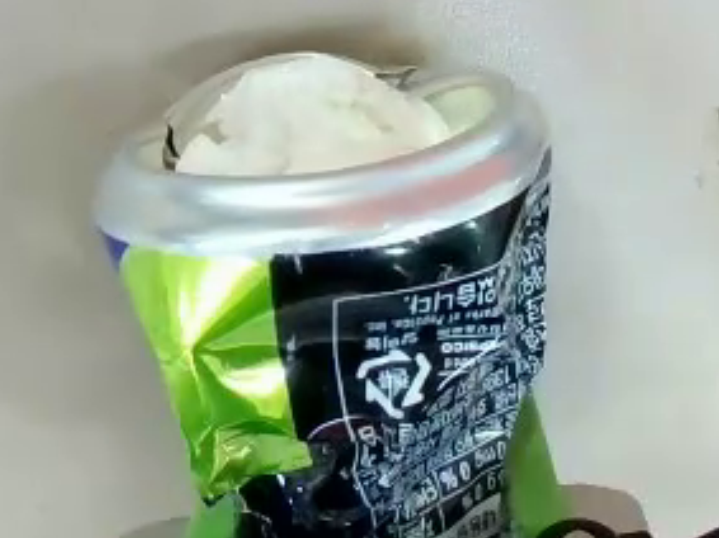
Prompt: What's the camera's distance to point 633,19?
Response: 138 millimetres.

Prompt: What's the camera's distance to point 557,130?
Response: 143 millimetres.

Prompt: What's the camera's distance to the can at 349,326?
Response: 105 millimetres.

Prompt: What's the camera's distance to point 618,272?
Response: 157 millimetres.

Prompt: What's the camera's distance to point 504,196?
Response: 105 millimetres.

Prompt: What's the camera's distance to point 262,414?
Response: 110 millimetres.

